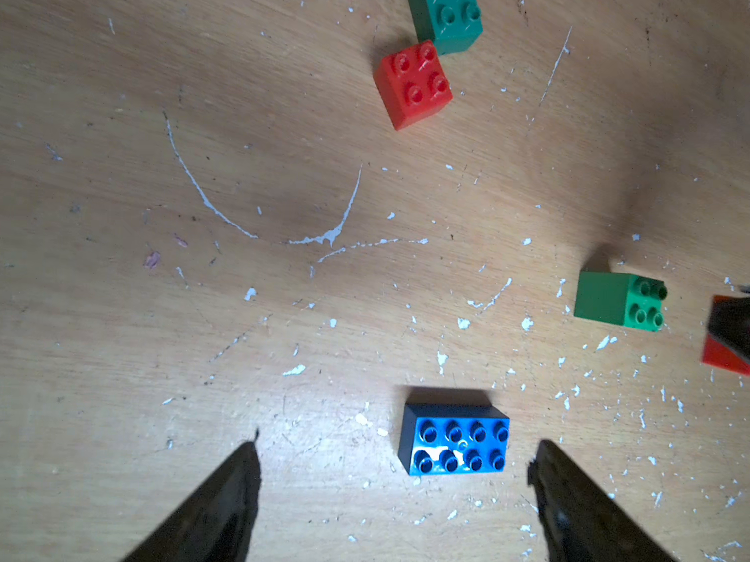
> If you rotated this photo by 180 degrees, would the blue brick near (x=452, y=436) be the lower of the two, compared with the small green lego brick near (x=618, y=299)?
no
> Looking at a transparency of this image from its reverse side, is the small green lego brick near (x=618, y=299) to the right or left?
left
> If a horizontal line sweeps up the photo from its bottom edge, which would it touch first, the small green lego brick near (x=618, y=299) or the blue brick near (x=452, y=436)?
the blue brick
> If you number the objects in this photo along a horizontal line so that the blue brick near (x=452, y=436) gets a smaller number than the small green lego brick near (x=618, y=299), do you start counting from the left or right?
left
